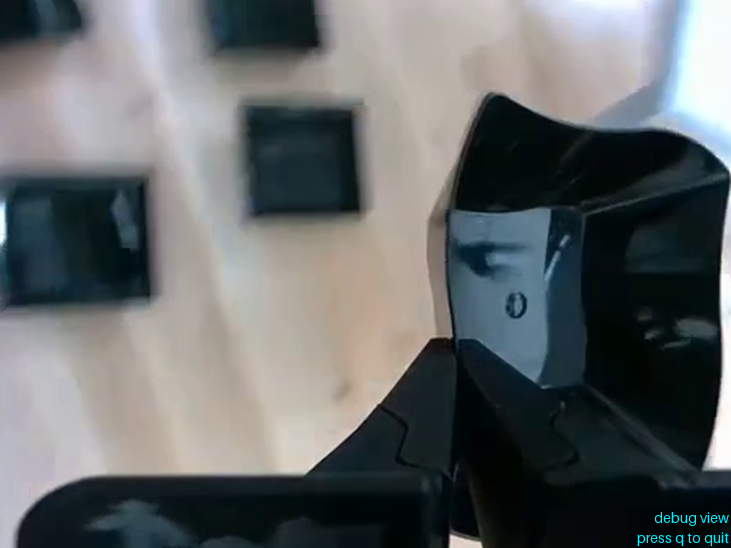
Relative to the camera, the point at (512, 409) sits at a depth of 7.3 cm.
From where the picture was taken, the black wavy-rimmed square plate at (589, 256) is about 15.3 cm away.
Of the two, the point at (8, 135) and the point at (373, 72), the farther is the point at (373, 72).
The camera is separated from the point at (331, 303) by 28.5 cm.
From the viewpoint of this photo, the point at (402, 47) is 31.3 cm away.
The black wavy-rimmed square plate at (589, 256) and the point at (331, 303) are 15.9 cm apart.
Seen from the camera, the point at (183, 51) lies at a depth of 28.2 cm.
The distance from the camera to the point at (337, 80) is 30.1 cm.
